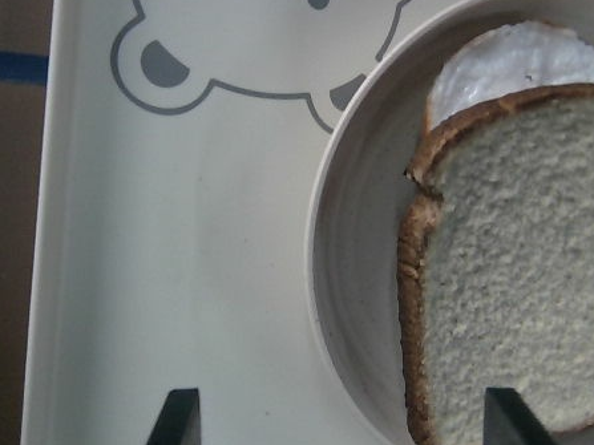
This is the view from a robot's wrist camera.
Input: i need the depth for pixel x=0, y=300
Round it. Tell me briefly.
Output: Around 21 cm.
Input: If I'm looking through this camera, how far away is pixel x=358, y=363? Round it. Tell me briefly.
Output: About 23 cm.
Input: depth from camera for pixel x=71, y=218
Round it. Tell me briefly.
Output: About 21 cm from the camera.
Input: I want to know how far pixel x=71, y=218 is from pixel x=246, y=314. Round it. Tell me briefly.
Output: roughly 7 cm
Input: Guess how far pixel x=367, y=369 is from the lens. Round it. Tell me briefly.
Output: Somewhere near 23 cm.
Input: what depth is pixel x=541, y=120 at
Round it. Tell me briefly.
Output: Maybe 21 cm.
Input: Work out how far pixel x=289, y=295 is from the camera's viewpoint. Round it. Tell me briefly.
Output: I'd estimate 22 cm.
